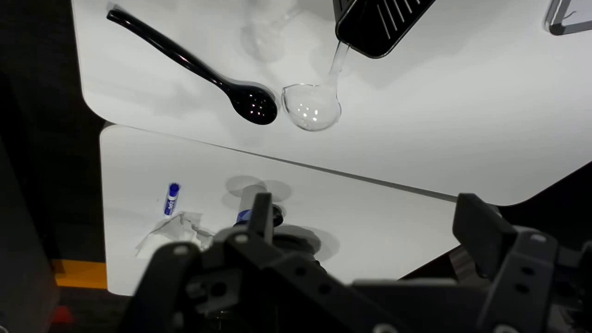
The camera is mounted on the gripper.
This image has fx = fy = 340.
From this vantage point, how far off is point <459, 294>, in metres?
0.092 m
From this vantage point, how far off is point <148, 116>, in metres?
0.536 m
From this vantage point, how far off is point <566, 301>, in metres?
0.115 m
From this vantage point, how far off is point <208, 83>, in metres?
0.489 m
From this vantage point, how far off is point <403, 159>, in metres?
0.651 m
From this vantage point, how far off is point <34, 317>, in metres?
2.546 m
